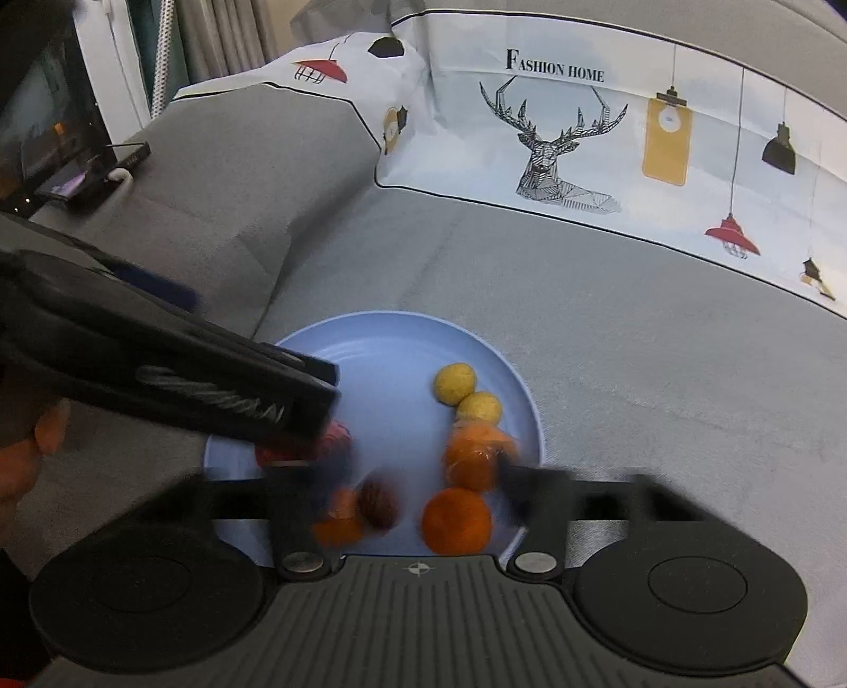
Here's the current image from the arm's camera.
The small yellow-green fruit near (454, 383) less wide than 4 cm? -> yes
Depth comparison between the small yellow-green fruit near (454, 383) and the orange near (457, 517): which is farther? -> small yellow-green fruit
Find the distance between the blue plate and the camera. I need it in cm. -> 27.5
